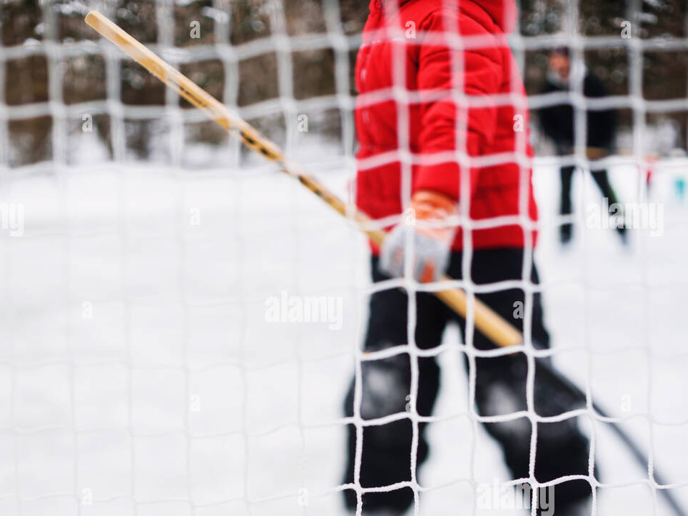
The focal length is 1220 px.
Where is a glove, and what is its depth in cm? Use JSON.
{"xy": [421, 238], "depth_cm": 229.8}
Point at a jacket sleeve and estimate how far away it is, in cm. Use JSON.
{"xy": [452, 106], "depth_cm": 229.1}
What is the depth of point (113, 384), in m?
3.387
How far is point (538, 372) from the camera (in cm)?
246.6
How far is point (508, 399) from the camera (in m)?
2.442
